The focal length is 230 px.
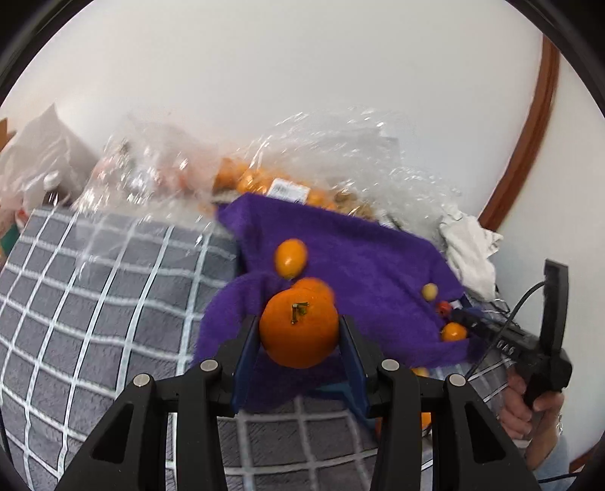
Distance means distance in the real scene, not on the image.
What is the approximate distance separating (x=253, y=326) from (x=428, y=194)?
0.456 meters

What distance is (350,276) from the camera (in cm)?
27.2

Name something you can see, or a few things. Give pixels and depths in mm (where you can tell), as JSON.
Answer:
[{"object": "purple towel", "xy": [359, 257], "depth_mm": 309}, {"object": "checked grey cover", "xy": [95, 287]}, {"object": "large orange", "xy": [299, 331], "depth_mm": 103}]

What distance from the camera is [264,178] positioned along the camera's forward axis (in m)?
0.344

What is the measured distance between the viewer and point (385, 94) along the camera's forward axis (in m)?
0.343

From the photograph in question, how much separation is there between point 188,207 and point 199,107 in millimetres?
223

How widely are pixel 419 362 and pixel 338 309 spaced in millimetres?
97

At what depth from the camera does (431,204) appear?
0.428 metres

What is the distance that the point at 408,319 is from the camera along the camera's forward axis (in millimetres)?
249

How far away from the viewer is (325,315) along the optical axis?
0.109 m

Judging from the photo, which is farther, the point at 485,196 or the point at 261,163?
the point at 485,196

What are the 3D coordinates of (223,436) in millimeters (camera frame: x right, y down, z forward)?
(-47, 109, 110)

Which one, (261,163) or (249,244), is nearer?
(249,244)

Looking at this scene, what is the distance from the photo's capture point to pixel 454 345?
195 millimetres

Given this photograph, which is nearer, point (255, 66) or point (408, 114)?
point (255, 66)

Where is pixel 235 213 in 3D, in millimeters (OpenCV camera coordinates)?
(-69, -52, 240)

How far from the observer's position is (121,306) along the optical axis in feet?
0.475

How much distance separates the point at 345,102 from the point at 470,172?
405 millimetres
